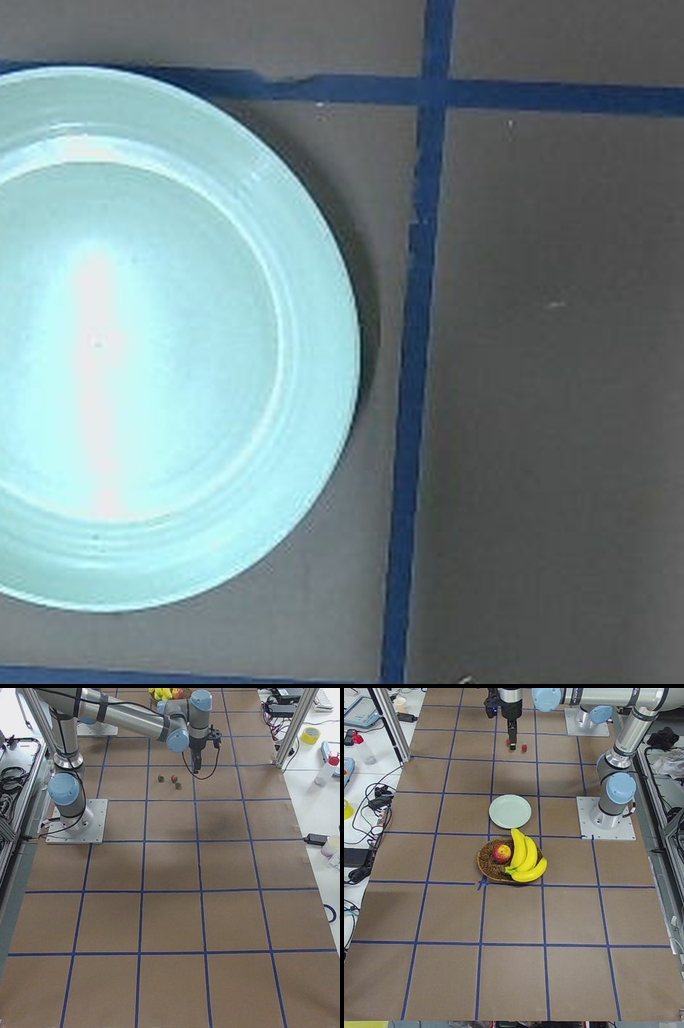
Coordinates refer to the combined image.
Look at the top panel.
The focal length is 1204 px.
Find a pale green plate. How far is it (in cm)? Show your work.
Position in the image: (88, 338)
Edge pixels: (86, 67), (86, 610)
Size in pixels = 610 - 67 = 543 px
True size: about 19.8 cm
Distance = focal length * true size / size in pixels = 1204 * 19.8 / 543 = 43.9 cm
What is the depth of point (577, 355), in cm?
45.2
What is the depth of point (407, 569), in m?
0.479
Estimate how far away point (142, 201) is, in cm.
43.4
